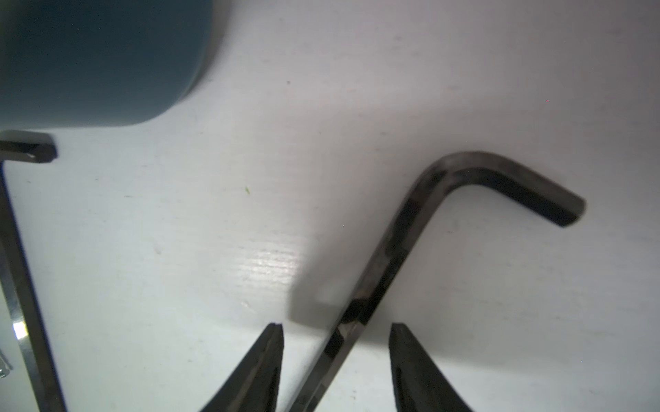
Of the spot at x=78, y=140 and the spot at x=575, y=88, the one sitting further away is the spot at x=78, y=140.
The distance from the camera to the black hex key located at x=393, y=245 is nine centimetres.
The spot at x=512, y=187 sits eight centimetres from the camera.
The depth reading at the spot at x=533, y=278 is nine centimetres.
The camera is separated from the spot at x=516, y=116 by eight centimetres.
